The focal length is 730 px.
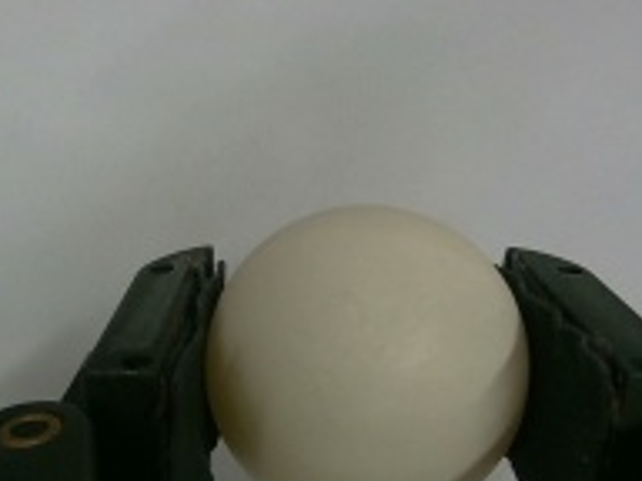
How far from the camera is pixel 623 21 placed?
0.19m

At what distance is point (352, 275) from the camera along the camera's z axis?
73 mm

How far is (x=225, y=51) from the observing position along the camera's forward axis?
0.573ft

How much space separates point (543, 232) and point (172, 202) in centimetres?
8.1

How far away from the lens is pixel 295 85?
17.2 centimetres

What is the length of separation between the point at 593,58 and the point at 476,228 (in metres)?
0.06

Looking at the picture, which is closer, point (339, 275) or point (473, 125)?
point (339, 275)

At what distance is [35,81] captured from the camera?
16.7cm

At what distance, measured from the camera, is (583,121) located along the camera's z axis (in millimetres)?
174

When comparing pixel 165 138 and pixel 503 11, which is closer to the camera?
pixel 165 138

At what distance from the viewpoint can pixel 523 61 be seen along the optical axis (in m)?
0.18

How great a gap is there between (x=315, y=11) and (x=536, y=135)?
2.40 inches

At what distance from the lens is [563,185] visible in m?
0.17

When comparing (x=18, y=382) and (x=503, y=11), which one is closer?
(x=18, y=382)

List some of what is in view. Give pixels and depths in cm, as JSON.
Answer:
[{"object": "white table", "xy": [88, 85], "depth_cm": 16.8}, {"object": "cream ball", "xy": [369, 369], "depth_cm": 7.1}]

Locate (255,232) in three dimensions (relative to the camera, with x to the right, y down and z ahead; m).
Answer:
(-0.014, -0.002, 0.156)

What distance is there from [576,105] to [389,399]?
12.7cm

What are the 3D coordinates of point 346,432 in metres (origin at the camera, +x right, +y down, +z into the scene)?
(0.002, 0.019, 0.072)
